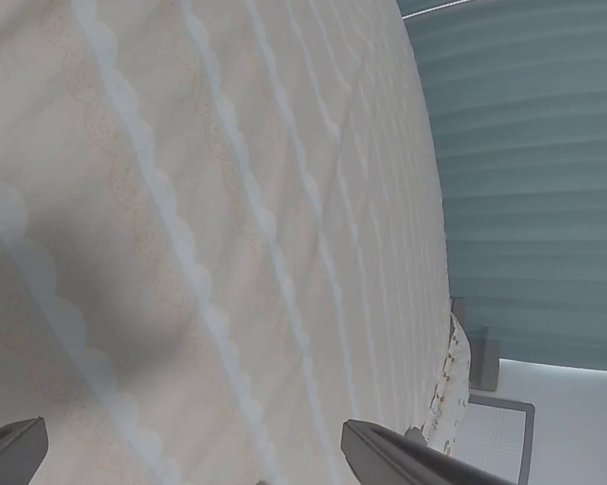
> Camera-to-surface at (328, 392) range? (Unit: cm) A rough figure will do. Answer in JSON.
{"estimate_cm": 33}
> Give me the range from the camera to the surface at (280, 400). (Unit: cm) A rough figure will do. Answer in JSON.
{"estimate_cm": 25}
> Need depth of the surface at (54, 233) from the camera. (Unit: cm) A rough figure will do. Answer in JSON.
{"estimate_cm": 11}
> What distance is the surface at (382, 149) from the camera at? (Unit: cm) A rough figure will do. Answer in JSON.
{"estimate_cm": 50}
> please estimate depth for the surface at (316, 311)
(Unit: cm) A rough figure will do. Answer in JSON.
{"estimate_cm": 30}
